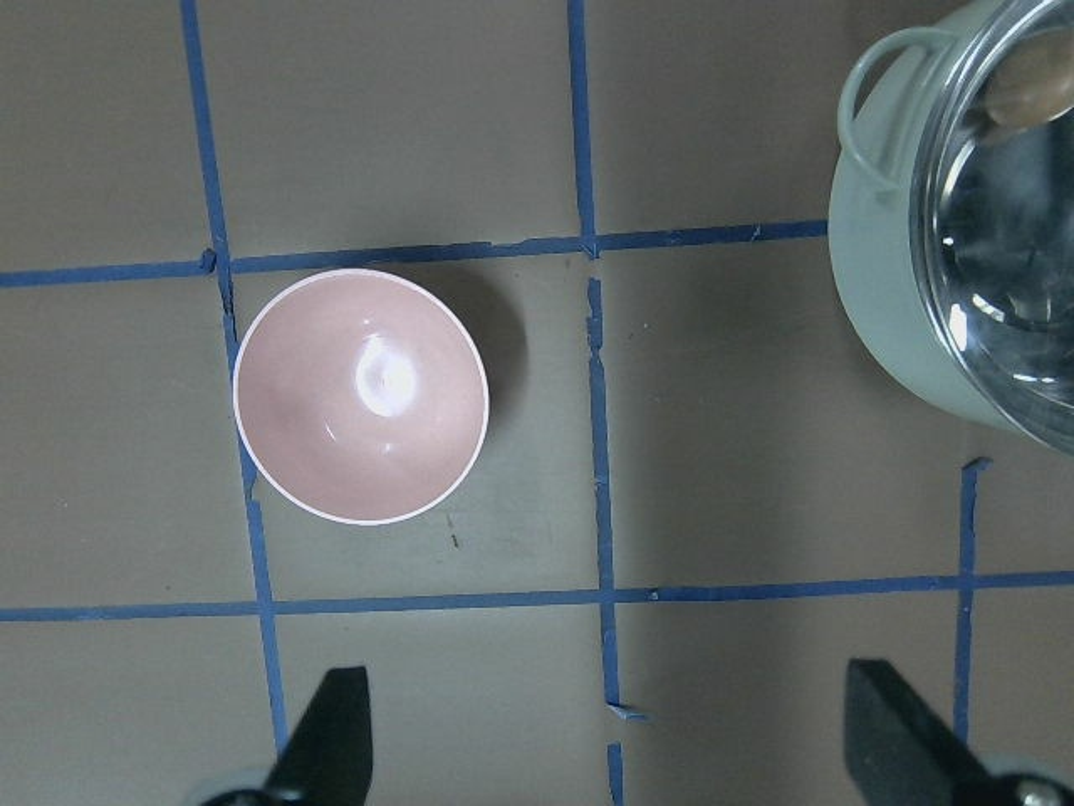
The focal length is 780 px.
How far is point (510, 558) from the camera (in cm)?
53.3
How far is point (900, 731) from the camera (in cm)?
12.3
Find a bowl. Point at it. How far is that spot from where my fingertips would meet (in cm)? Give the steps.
Where the fingertips would meet: pixel (601, 684), depth ≈ 16.0 cm
Bowl: pixel (359, 390), depth ≈ 51.0 cm
Forward = object depth − fingertip depth = 51.0 − 16.0 = 35.0 cm
Right of the fingertips ≈ -13.3 cm
Down from the fingertips ≈ -6.6 cm
Total distance = √(forward² + right² + down²) = √(35.0² + (-13.3)² + (-6.6)²) = 38.0 cm
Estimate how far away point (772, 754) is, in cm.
54.9
